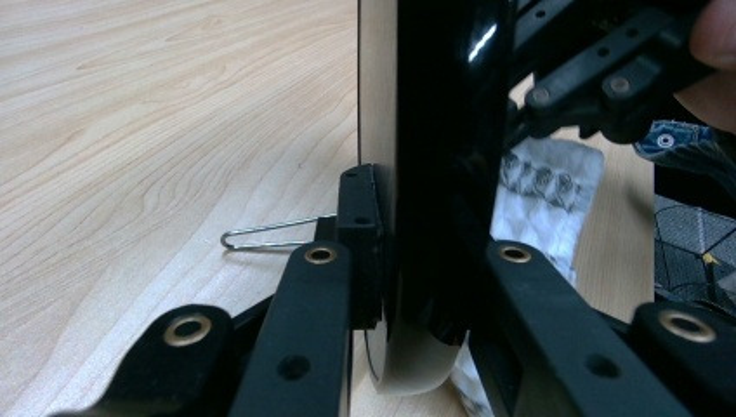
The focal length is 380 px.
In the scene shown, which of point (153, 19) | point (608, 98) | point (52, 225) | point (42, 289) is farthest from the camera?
point (153, 19)

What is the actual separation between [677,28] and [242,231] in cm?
19.9

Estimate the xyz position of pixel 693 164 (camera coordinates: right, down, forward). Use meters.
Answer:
(0.218, -0.030, 0.250)

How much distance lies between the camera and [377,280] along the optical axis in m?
0.083

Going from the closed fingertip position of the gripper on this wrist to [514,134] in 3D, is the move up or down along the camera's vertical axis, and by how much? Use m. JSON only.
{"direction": "up", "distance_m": 0.022}

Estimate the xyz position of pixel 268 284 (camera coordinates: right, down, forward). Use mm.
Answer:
(-50, 38, 190)

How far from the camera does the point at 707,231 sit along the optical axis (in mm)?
1373

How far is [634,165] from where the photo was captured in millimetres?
334

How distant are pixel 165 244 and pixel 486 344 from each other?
174 millimetres

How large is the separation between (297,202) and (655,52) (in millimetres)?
179

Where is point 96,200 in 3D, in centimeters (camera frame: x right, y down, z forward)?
(-14.7, -0.4, 20.2)

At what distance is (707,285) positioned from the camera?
1.207 metres

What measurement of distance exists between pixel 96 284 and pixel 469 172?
18.4 cm

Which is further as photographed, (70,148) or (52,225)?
(70,148)

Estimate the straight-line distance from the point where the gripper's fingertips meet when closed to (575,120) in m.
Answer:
0.075

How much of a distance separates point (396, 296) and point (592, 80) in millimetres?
103

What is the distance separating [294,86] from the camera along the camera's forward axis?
31.4 centimetres

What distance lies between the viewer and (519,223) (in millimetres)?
159

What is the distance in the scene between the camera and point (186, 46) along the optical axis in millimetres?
323

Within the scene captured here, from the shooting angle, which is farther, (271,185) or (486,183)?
(271,185)

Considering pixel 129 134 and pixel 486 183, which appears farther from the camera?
pixel 129 134

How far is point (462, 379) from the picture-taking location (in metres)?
0.157

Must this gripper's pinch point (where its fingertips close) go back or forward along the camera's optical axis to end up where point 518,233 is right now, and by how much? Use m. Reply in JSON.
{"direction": "forward", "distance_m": 0.051}

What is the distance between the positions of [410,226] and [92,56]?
13.14 inches

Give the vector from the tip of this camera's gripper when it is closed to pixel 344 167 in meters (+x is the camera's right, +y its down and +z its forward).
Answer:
(-0.021, -0.024, 0.151)

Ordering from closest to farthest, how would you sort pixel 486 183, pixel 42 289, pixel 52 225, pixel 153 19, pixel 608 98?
pixel 486 183
pixel 608 98
pixel 42 289
pixel 52 225
pixel 153 19

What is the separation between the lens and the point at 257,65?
32.5cm
